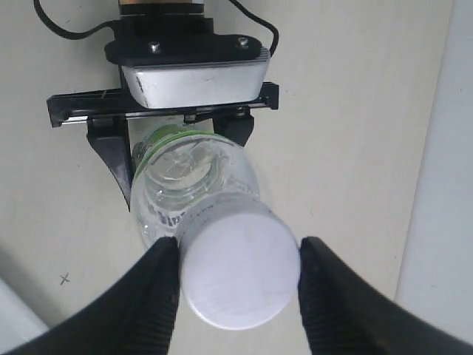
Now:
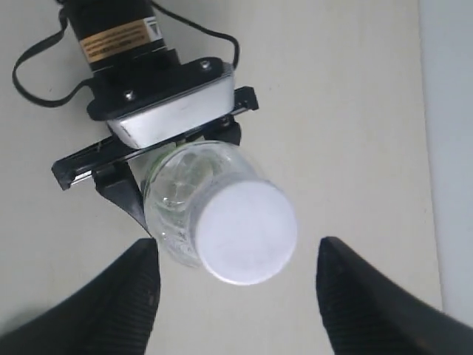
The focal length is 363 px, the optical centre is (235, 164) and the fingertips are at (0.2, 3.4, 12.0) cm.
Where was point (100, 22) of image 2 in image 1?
out of view
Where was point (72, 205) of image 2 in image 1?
[53, 147]
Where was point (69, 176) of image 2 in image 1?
[63, 115]
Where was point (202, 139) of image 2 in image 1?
[211, 126]
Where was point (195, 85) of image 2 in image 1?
[227, 59]
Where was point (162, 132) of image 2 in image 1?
[176, 99]
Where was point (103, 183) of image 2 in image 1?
[95, 134]
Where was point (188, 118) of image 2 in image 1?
[208, 92]
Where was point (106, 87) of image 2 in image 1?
[131, 33]
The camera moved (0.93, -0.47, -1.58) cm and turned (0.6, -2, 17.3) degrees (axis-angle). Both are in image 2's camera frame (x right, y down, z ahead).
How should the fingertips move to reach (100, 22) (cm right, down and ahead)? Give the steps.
Same point in image 1: out of view, so can't triangulate
Estimated depth ≈ 23.6 cm
Right of the camera ≈ -8.6 cm
Down from the camera ≈ -9.1 cm
From the fingertips = (right, down, depth) - fingertips = (-8.6, -9.1, 23.6) - (0.2, 3.4, 12.0) = (-8.8, -12.5, 11.6) cm
Would closing now pinch that exact spot? no
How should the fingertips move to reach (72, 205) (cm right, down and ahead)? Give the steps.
Same point in image 1: (53, 147)
Lens distortion: small
Corrected for the turn = (53, 147) rotated by (-0.6, 2, -17.3) degrees = (72, 203)
Shift in y = 203 - 205 = -2 px, too small to triangulate
Estimated depth ≈ 31.9 cm
Right of the camera = (x - centre x) · depth / focal length = (72 - 235) · 31.9 / 363 = -14.3 cm
Down from the camera = (y - centre y) · depth / focal length = (205 - 164) · 31.9 / 363 = 3.6 cm
From the fingertips = (right, down, depth) - fingertips = (-14.3, 3.6, 31.9) - (0.2, 3.4, 12.0) = (-14.5, 0.2, 19.9) cm
Would closing now pinch that exact spot? no
